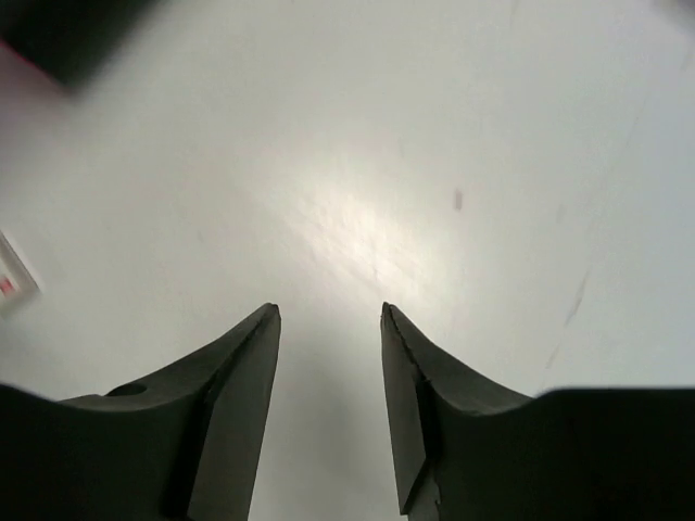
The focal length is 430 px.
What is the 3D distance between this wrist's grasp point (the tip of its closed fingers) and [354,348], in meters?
0.161

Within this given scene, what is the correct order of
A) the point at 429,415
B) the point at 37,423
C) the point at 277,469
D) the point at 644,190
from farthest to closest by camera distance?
the point at 644,190
the point at 277,469
the point at 429,415
the point at 37,423

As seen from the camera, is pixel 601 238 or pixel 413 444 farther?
pixel 601 238

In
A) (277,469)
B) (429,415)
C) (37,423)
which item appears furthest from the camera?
(277,469)

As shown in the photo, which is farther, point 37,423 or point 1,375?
point 1,375

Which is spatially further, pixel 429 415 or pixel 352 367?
pixel 352 367

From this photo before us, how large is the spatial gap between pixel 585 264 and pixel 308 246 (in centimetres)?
20.5

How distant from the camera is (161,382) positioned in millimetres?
80

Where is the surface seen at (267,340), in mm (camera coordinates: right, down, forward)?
(-25, 23, 132)

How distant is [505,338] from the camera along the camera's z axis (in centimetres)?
30.5

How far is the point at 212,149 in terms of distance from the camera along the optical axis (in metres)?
0.324

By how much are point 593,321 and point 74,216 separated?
393 millimetres

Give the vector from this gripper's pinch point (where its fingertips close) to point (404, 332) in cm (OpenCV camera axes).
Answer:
(2.2, 0.1, -3.5)

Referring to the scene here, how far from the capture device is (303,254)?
12.34 inches

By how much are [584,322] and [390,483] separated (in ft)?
0.591

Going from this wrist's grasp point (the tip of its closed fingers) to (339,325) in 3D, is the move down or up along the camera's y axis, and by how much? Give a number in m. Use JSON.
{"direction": "down", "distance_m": 0.025}

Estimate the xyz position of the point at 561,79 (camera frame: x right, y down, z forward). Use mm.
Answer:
(167, -146, 329)

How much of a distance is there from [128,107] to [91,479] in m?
0.348

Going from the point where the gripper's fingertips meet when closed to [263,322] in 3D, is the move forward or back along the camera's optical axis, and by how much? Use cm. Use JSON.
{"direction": "back", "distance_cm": 2.6}

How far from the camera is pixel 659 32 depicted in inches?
13.16

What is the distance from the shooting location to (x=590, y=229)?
31.4cm

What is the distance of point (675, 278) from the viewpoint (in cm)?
31.0

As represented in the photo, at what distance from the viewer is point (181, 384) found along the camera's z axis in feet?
0.256

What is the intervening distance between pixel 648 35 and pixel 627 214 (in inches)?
5.84

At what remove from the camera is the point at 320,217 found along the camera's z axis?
0.317 metres

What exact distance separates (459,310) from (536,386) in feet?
0.250

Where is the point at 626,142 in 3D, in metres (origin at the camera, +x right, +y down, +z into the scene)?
(0.213, -0.095, 0.322)
